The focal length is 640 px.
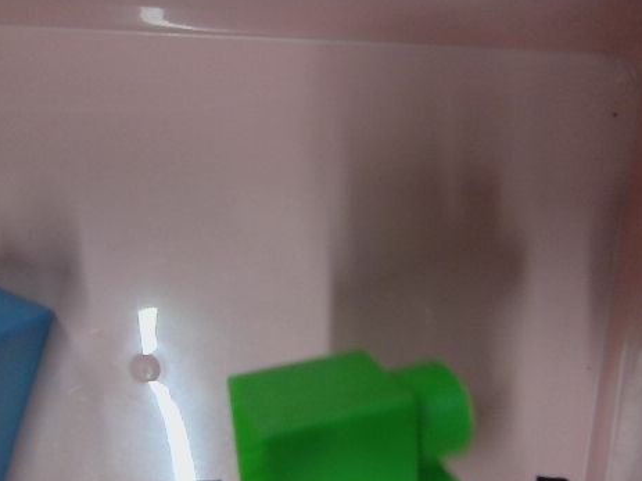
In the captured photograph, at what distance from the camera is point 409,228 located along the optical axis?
0.21 metres

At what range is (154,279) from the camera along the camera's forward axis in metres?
0.22

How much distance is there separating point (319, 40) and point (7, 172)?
113 mm

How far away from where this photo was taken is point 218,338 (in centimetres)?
21.9

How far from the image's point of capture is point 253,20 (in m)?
0.20

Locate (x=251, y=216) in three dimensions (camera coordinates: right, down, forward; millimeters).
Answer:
(-23, -8, 213)

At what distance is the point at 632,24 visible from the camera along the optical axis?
0.19 meters

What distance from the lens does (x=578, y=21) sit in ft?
0.63

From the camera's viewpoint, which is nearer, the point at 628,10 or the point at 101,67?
the point at 628,10

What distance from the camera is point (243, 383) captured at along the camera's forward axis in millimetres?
151

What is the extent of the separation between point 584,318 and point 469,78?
0.09 m

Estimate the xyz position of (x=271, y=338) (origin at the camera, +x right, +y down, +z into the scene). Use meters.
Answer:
(-0.017, 0.033, 0.218)

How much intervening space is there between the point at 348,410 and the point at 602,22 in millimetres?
140

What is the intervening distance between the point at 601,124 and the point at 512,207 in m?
0.04

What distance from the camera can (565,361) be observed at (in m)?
0.21

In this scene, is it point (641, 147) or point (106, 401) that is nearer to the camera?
point (641, 147)

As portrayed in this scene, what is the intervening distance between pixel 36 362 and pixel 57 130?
0.258 ft

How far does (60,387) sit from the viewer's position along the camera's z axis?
22.7 cm

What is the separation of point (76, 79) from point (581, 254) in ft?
0.56

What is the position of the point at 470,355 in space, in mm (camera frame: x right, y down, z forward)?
(50, 38, 212)

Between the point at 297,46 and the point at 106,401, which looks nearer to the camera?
the point at 297,46
